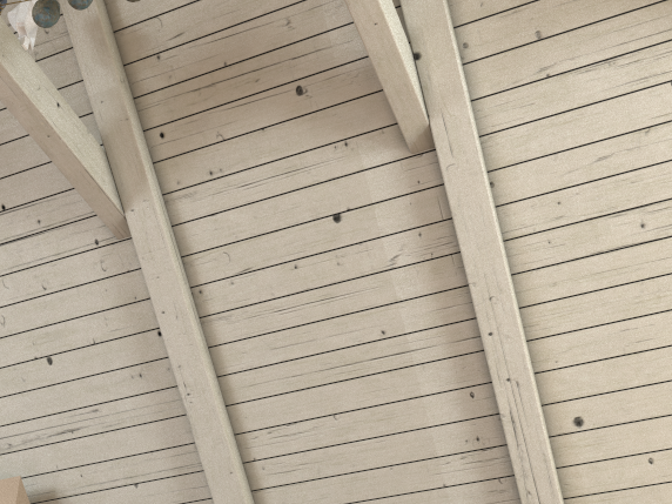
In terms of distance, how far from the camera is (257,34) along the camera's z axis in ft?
6.32

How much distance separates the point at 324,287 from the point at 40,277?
1.97 ft

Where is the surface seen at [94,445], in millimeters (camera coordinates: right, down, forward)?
(-509, 404, 2126)

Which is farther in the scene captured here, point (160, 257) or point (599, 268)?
point (160, 257)

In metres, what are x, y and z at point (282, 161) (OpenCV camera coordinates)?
(-0.10, -0.16, 1.95)

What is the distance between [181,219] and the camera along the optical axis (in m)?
2.01

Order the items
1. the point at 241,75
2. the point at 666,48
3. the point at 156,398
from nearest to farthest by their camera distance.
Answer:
1. the point at 666,48
2. the point at 241,75
3. the point at 156,398

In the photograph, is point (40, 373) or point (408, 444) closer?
point (408, 444)

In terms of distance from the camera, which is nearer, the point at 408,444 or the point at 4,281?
the point at 408,444

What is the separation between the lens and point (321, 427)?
6.55 ft

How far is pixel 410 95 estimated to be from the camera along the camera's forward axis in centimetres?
179

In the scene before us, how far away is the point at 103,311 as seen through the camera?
6.82 feet

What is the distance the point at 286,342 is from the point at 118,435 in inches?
16.9

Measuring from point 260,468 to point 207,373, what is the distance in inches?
8.9

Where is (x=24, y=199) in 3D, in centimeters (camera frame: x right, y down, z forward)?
(-63, -11, 209)

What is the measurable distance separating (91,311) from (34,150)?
1.09 ft

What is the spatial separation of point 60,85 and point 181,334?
53 cm

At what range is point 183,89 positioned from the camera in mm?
1974

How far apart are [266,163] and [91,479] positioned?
0.77 m

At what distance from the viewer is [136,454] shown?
211 cm

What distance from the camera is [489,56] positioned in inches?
72.5

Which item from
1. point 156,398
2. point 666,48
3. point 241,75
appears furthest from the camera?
point 156,398

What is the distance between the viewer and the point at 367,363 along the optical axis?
6.42ft
